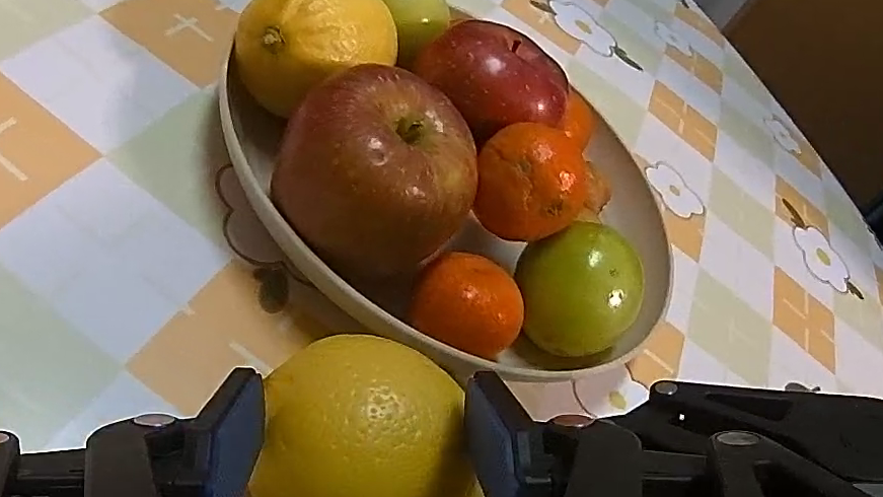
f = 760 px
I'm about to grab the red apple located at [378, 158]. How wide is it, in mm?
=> I'd put it at 59 mm.
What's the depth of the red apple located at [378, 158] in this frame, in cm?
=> Estimated at 20.7 cm.
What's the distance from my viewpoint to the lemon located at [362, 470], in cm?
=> It's about 14.3 cm away.
